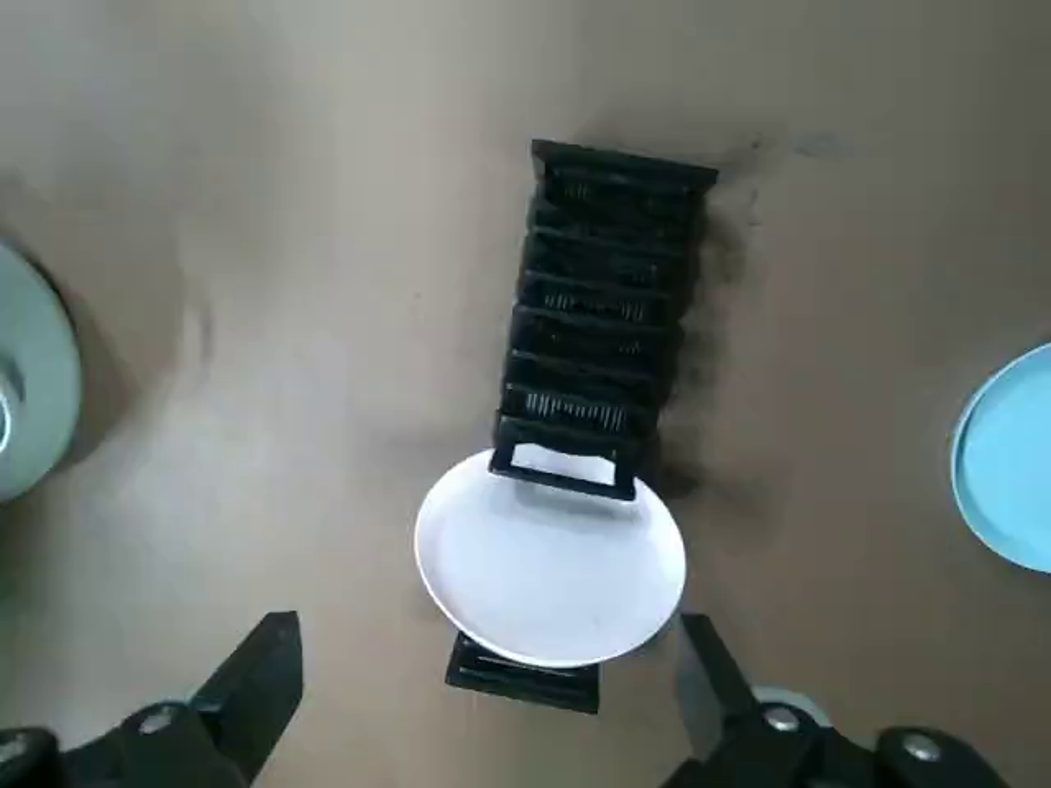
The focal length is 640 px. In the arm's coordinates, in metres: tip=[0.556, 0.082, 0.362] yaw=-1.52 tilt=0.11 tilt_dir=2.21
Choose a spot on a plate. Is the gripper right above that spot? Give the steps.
Plate: pixel (560, 578)
Where the gripper would land: (556, 396)
Gap right in the picture ≈ 0.006 m
Gap up in the picture ≈ -0.119 m
Picture right, in the arm's axes = (cos(yaw), sin(yaw)) = (cos(-1.52), sin(-1.52)) = (0.051, -0.999)
Picture up, in the arm's axes = (-sin(yaw), cos(yaw)) = (0.999, 0.051)
Move = gap right · picture right + gap up · picture up = 0.006 · (0.051, -0.999) + (-0.119) · (0.999, 0.051) = (-0.119, -0.012) m
New position = tip + move = (0.556, 0.082) + (-0.119, -0.012) = (0.437, 0.070) m
Distance to move = √((-0.119)² + (-0.012)²) = 0.120 m
Lined up (within 0.02 m)? 0.120 ≥ 0.02, so no
